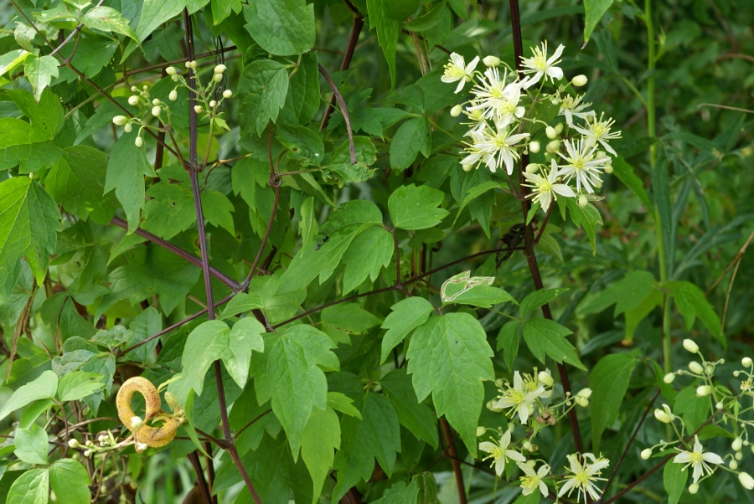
Set the gripper width for the green leaf @ (451, 369): how wide is it? Roughly is fine. Answer: approximately 0.03 m
To grasp the white flower @ (583, 164), what opening width is needed? Roughly is fine. Answer: approximately 0.02 m
I'm about to grab the coiled yellow object. How wide is it? Roughly is fine. Answer: approximately 0.02 m
What length does the green leaf @ (451, 369) have? Roughly is fine. Answer: approximately 0.05 m
Can u tell how long the flower cluster @ (518, 117) is
Roughly is fine. Answer: approximately 0.07 m
The coiled yellow object, length end to end? Roughly is fine. Answer: approximately 0.03 m
Quick one: depth of the coiled yellow object? Roughly is fine. Answer: approximately 0.37 m
